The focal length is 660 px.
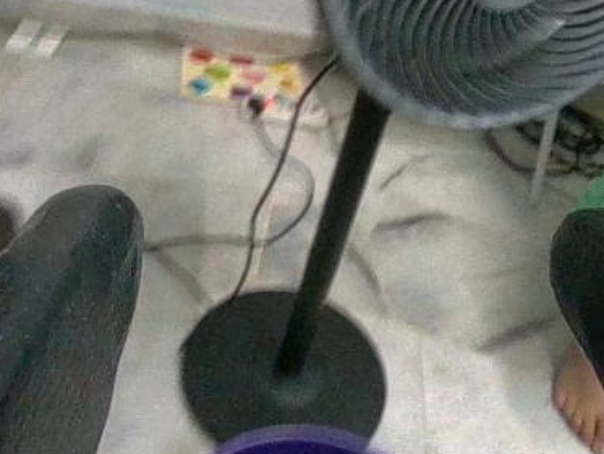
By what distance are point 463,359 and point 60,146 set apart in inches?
29.99

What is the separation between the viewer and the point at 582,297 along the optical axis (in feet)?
0.316

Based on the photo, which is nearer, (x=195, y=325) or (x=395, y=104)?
(x=395, y=104)

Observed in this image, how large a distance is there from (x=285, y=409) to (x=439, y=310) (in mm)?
340

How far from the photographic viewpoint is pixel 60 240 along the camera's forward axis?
3.16 inches

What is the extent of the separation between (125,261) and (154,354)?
86.6cm

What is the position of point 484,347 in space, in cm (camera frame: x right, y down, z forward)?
(29.5, 19.4, 107.1)

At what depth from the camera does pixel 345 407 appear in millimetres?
917

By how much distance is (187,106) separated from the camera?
1307mm

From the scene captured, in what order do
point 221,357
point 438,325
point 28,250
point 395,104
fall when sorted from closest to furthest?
point 28,250
point 395,104
point 221,357
point 438,325

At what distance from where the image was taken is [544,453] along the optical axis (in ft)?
3.176

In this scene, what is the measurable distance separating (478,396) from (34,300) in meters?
1.011

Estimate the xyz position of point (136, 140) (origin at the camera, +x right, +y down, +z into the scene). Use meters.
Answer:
(-0.300, -0.157, 1.203)

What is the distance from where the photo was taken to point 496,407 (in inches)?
39.31

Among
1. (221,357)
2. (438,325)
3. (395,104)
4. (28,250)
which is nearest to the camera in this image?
(28,250)

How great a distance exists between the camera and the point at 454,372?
1.023 m

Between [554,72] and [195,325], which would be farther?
[195,325]

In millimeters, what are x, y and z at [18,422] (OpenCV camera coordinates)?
(-26, 18, 62)

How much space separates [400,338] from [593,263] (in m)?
0.969

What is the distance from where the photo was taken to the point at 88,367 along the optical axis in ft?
0.256

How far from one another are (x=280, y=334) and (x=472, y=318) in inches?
13.49

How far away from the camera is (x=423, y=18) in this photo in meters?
0.430
